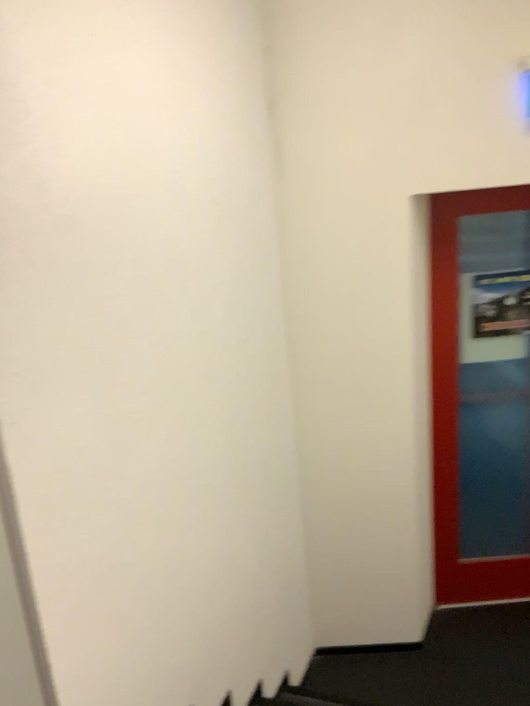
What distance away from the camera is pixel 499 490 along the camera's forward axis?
371 centimetres

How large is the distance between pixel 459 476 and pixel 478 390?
443 millimetres

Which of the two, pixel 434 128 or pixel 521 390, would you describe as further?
pixel 521 390

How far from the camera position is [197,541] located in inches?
90.9

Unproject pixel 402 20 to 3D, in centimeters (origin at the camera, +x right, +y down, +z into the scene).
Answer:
(49, -119, 278)

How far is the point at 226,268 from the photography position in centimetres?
244

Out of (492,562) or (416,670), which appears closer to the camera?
(416,670)

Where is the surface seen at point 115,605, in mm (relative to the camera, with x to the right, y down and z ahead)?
(-371, 627, 1897)

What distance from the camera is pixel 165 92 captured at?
2027 mm

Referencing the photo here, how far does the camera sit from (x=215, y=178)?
2330 mm

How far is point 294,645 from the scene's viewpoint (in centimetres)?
317

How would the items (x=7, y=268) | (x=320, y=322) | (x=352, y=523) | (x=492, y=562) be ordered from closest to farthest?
(x=7, y=268) → (x=320, y=322) → (x=352, y=523) → (x=492, y=562)

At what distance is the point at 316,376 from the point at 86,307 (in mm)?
1553

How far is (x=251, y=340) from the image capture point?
2.66 metres

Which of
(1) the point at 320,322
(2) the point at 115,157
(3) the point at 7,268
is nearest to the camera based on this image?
(3) the point at 7,268

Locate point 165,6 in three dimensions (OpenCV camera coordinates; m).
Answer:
(-0.26, -0.89, 2.01)

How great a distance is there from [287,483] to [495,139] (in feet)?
5.04

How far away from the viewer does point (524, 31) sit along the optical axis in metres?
2.80

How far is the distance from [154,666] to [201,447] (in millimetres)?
625

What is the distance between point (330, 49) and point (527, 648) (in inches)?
109

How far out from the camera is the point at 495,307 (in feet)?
11.2

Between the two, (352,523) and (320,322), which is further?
(352,523)

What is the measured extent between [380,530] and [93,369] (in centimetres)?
201
